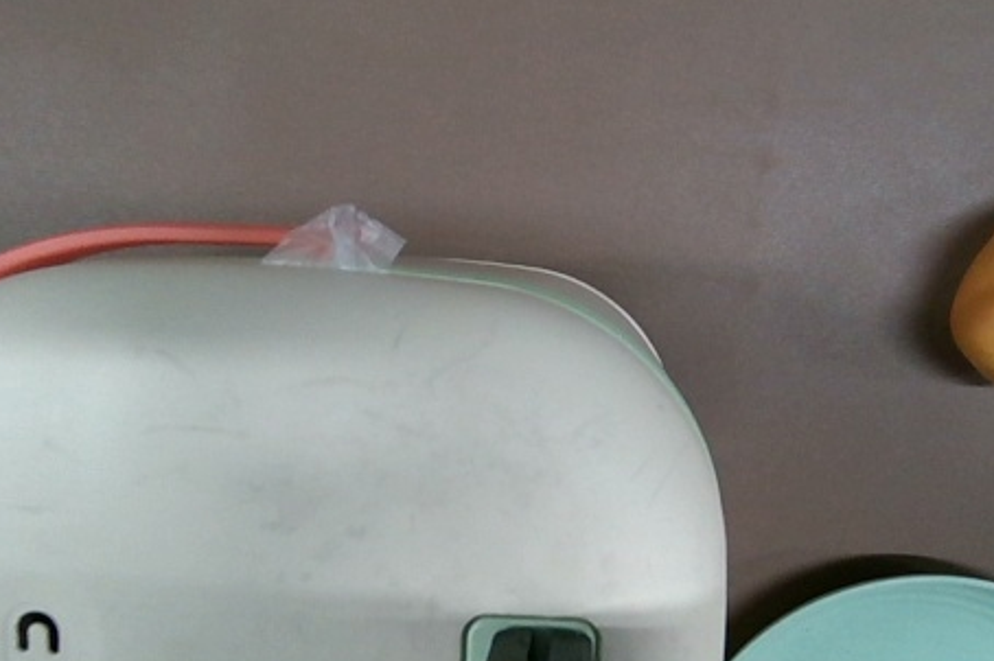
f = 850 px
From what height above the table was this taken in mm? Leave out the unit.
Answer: 331
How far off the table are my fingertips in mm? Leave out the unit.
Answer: 187
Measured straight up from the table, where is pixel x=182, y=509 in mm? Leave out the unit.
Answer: 186
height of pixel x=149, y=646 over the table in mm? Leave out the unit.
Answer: 187
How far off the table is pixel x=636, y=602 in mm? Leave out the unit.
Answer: 182
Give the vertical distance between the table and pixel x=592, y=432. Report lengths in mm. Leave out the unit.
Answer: 180
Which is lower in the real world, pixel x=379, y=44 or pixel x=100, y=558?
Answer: pixel x=379, y=44
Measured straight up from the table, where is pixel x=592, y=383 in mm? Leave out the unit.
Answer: 175
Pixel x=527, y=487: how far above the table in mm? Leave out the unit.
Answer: 184
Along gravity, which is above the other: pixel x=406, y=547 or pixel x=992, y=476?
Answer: pixel x=406, y=547
